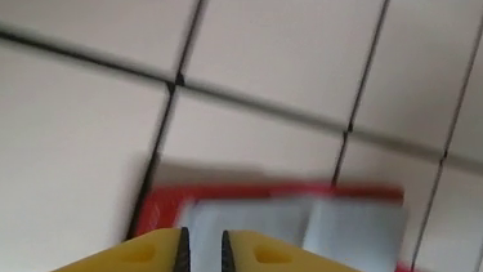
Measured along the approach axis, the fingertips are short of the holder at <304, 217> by 8.6 centimetres.
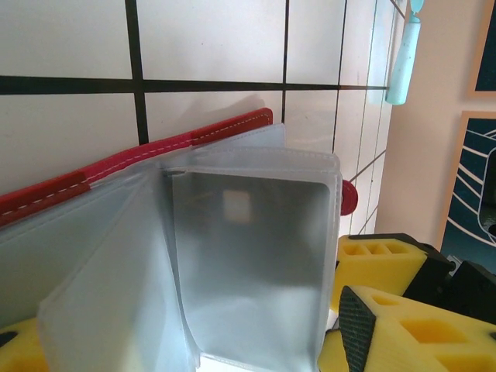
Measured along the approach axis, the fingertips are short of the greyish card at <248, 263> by 0.9 centimetres.
